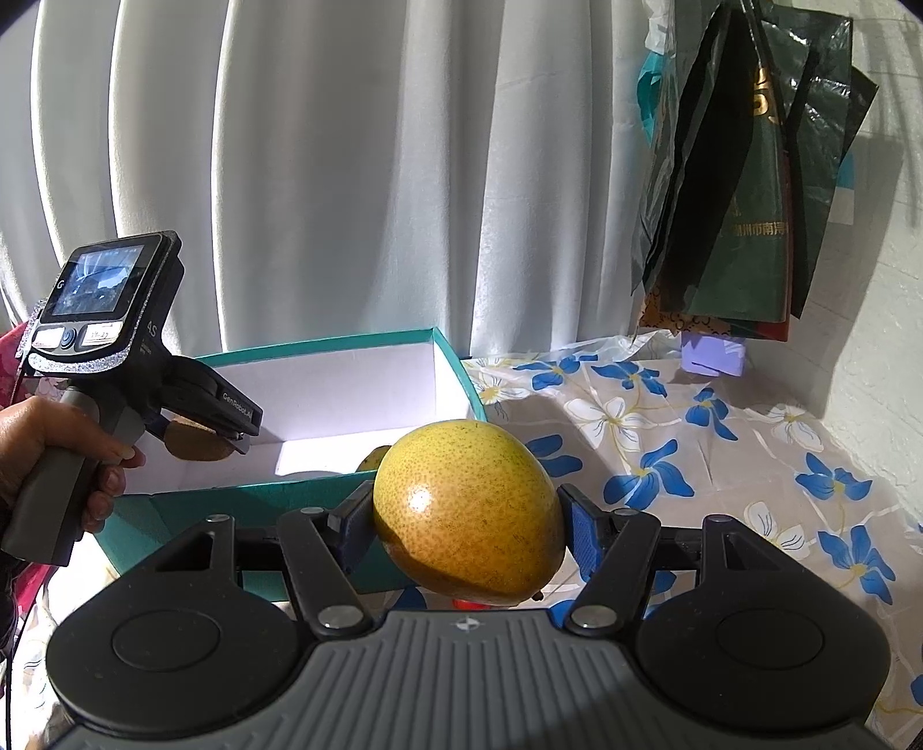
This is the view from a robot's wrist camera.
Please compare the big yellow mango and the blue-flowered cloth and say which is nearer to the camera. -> big yellow mango
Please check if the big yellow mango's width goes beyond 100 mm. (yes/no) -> No.
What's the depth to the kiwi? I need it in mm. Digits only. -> 259
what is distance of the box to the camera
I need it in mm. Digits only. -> 391
